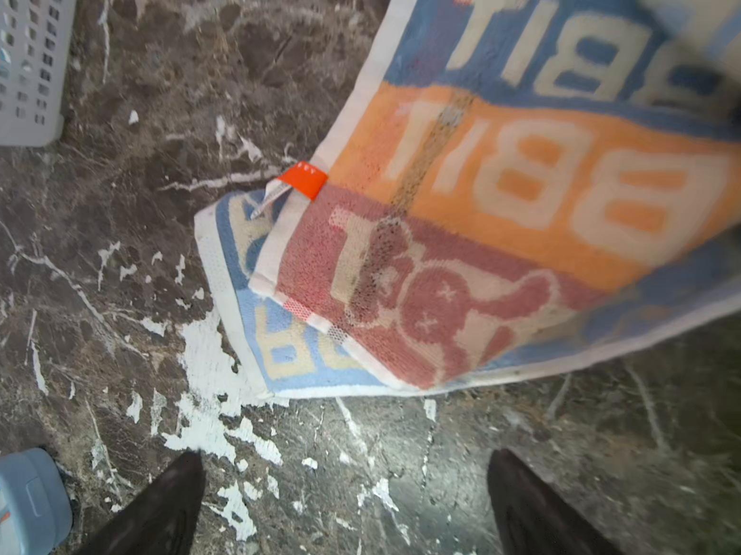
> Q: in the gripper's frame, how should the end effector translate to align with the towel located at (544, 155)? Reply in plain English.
Jog 3.2in right and 2.9in up.
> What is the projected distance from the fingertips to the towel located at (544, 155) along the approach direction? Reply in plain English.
2.9in more.
